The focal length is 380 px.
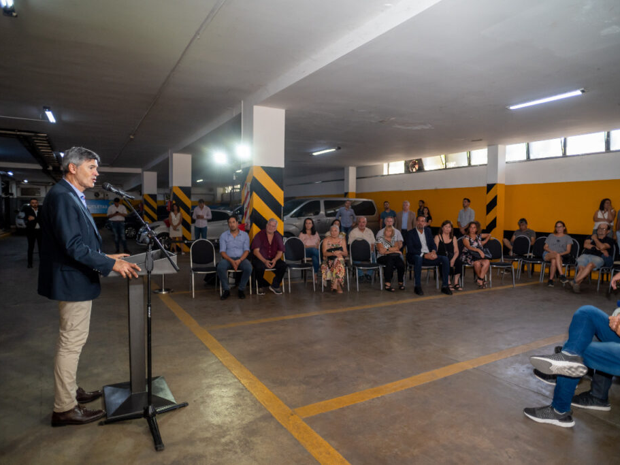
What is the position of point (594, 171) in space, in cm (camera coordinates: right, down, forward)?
(622, -134, 839)

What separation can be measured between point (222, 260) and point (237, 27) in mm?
3126

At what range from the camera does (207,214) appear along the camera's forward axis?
10.4 meters

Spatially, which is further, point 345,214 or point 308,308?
point 345,214

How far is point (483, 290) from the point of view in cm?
649

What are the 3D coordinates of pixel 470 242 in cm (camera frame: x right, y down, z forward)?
(283, 17, 676)

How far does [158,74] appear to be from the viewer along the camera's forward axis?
5.16 m

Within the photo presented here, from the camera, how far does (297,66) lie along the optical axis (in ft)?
15.9

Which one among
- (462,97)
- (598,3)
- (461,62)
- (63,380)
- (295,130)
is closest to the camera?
(63,380)

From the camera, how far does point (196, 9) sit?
3462 millimetres

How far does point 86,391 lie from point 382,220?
28.5 ft

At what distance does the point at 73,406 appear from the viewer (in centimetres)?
233

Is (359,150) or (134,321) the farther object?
(359,150)

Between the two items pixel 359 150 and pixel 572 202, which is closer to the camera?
pixel 572 202

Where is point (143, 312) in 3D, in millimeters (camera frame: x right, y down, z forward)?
(-1079, 517, 2481)

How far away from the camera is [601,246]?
6.63 m

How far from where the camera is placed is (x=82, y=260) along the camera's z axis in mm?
2115

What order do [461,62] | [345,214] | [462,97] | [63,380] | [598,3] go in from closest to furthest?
[63,380]
[598,3]
[461,62]
[462,97]
[345,214]

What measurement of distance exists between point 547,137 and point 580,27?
6.12 m

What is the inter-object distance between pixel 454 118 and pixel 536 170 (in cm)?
398

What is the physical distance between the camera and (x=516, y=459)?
80.7 inches

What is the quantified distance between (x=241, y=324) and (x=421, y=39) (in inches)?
138

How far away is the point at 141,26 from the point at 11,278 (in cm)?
554
